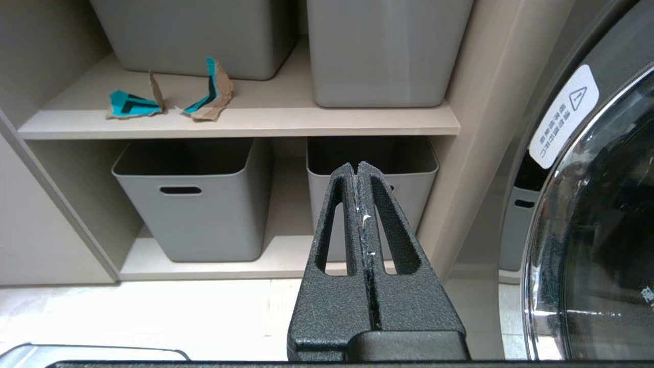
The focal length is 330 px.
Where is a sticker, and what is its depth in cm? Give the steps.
Pixel: (578, 97)
Edges: (533, 158), (593, 77)
Apparent span = sqrt((593 - 533)^2 + (158 - 77)^2) = 101 px
True span ≈ 9.7 cm
Distance from the camera = focal length * true span / apparent span = 330 * 9.7 / 101 = 31.7 cm
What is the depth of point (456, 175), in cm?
57.5
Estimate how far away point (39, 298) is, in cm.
77.4
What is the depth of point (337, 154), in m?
0.820
